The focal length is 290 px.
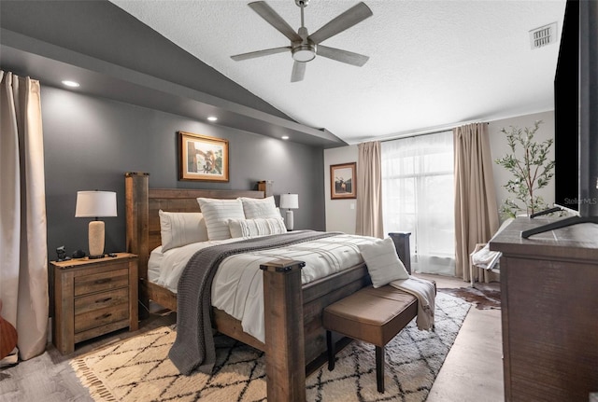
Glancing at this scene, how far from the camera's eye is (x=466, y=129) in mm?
4352

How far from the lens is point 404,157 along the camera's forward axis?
500cm

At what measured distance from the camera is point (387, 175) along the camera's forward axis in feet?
17.0

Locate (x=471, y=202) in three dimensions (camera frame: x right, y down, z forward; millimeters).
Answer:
(2506, 27, 4262)

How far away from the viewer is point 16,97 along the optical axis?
244 centimetres

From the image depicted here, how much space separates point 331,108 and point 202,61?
1.88m

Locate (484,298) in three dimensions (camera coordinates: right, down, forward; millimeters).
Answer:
(2212, 1170, 3496)

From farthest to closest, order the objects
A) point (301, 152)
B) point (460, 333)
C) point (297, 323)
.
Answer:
point (301, 152) > point (460, 333) > point (297, 323)

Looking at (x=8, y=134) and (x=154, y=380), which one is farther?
(x=8, y=134)

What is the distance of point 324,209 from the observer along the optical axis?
6.05 metres

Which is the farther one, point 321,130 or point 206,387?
point 321,130

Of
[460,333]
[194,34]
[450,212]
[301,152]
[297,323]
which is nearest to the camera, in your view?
[297,323]

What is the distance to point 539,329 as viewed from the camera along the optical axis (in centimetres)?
73

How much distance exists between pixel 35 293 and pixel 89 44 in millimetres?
2253

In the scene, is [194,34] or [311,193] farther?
[311,193]

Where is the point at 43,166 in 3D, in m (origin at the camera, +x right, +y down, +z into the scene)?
(-2.26, -0.31, 2.59)

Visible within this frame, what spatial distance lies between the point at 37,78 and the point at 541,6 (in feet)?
14.1

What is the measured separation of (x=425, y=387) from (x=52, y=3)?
4.17 metres

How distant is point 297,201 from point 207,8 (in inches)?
124

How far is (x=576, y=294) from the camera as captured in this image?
27.2 inches

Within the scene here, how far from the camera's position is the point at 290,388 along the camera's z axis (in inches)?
65.0

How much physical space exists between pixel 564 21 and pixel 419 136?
380 centimetres

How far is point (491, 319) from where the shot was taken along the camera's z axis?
2889mm
